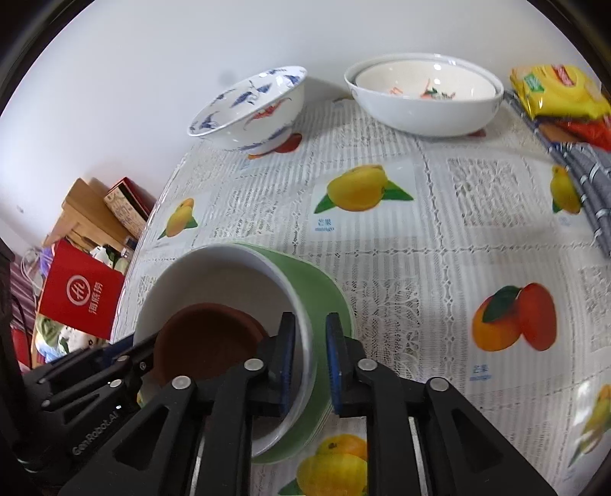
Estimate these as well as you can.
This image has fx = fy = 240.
If I'm looking through this camera, how far away is pixel x=451, y=130 in centimetres?
=> 17.8 cm
Need depth of pixel x=182, y=189 from the camera. [centimetres]
=> 33.0 cm
Check whether the distance from the camera to pixel x=119, y=251 is below 130 cm. (Y/N)
=> Y
